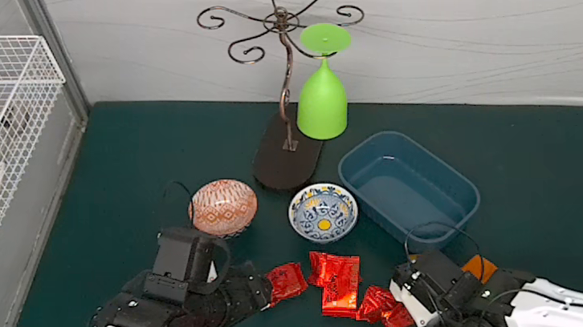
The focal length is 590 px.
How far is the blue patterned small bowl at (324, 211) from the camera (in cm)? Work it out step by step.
Opposite edges: (287, 211), (360, 211)
Real size ≈ 12.8 cm
Size in pixels = 360 − 287 = 73 px
Distance = focal length × real size / size in pixels = 590 × 12.8 / 73 = 103.5 cm
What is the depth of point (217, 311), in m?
0.72
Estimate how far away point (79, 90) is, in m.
1.22
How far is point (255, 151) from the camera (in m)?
1.15
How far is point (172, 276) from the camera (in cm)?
64.9
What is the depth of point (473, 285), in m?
0.70
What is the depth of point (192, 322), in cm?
64.4
